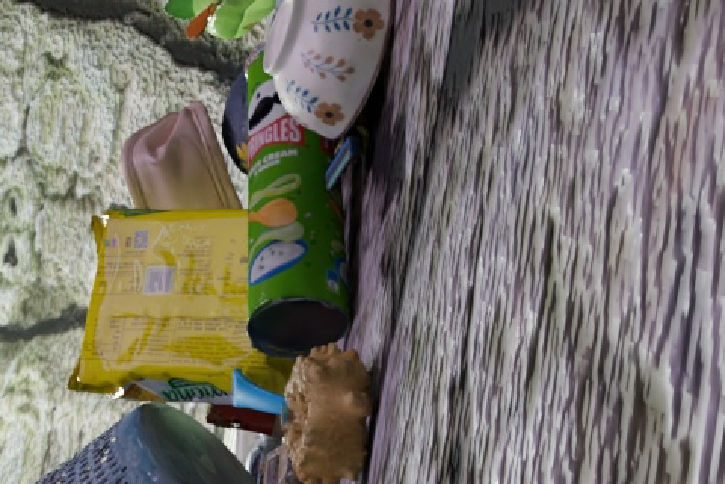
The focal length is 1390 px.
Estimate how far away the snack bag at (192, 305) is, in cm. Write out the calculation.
Opposite edges: (75, 366), (291, 366)
Physical size across the line of sight ~ 16.7 cm
Size in the image = 291 - 75 = 216 px
Depth = focal length * physical size / size in the image = 1390 * 16.7 / 216 = 107.5 cm
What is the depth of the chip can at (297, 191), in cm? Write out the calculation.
Opposite edges: (261, 60), (267, 355)
Physical size across the line of sight ~ 20.6 cm
Size in the image = sqrt((267 - 261)**2 + (355 - 60)**2) = 295 px
Depth = focal length * physical size / size in the image = 1390 * 20.6 / 295 = 97.1 cm
